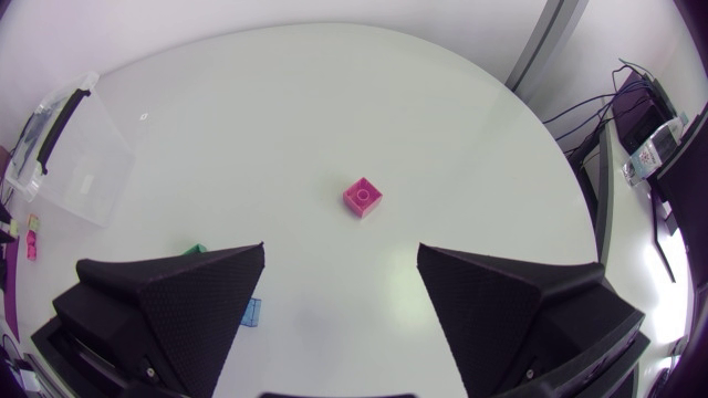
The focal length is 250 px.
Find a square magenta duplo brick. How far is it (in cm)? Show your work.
Pixel: (362, 195)
Edge pixels: (350, 208), (373, 186)
Apparent size = sqrt((373 - 350)**2 + (208 - 186)**2) = 32 px
True size ~ 3.6 cm
Distance = focal length * true size / apparent size = 250 * 3.6 / 32 = 28.1 cm
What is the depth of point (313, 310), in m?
0.239
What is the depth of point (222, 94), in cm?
38.4
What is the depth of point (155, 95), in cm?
39.4
